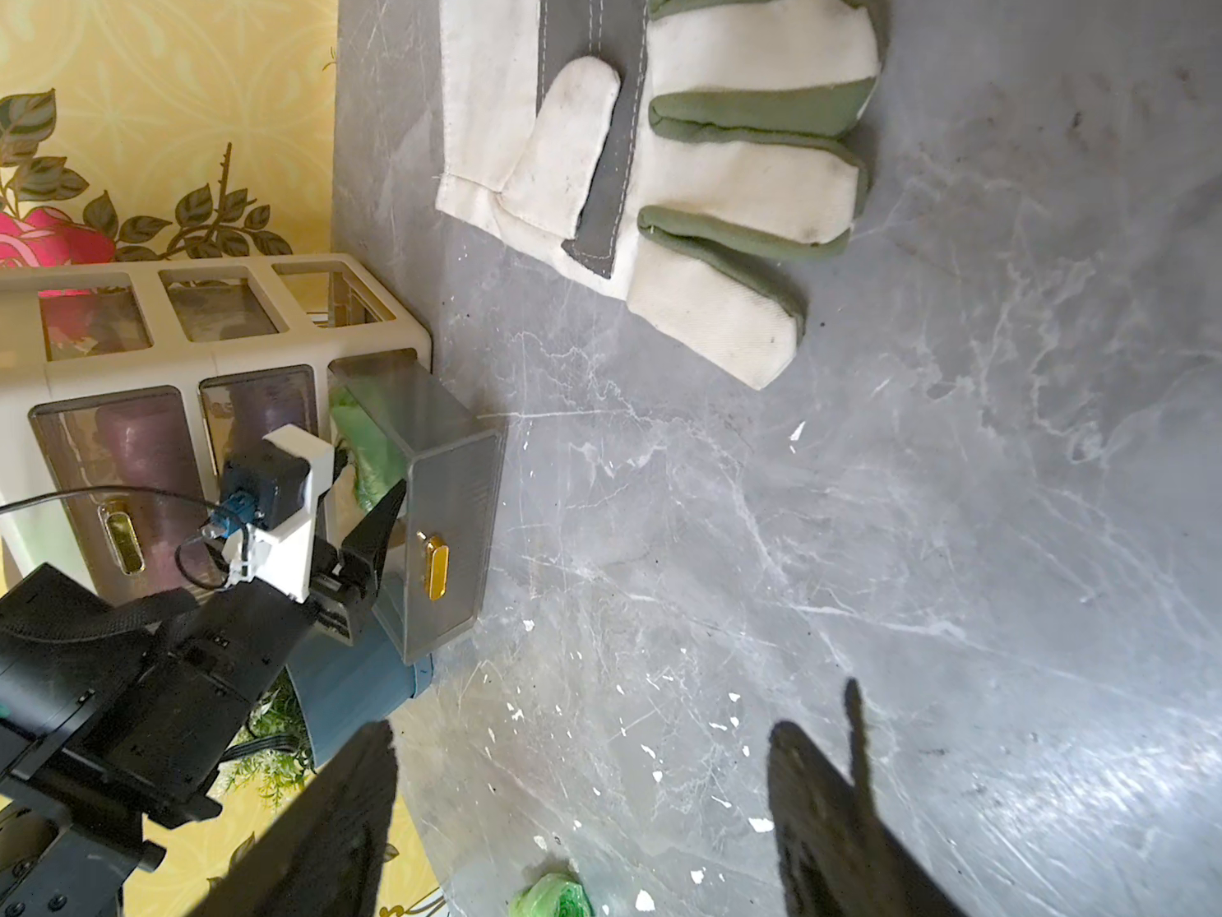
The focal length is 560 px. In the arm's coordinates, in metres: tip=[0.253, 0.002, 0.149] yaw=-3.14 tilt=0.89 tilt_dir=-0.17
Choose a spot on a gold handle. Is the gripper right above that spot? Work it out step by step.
Gold handle: at (434, 567)
Spot straight below the gripper: (915, 505)
Error right in the picture ≈ -0.249 m
Error up in the picture ≈ -0.119 m
Picture right, in the arm's axes = (cos(yaw), sin(yaw)) = (cos(-3.14), sin(-3.14)) = (-1.000, -0.002)
Picture up, in the arm's axes = (-sin(yaw), cos(yaw)) = (0.002, -1.000)
Move = error right × picture right + error up × picture up = -0.249 × (-1.000, -0.002) + (-0.119) × (0.002, -1.000) = (0.249, 0.119) m
New position = tip + move = (0.253, 0.002) + (0.249, 0.119) = (0.502, 0.121) m
Length of the move = √(0.249² + 0.119²) = 0.276 m
Lined up (within 0.02 m)? 0.276 ≥ 0.02, so no
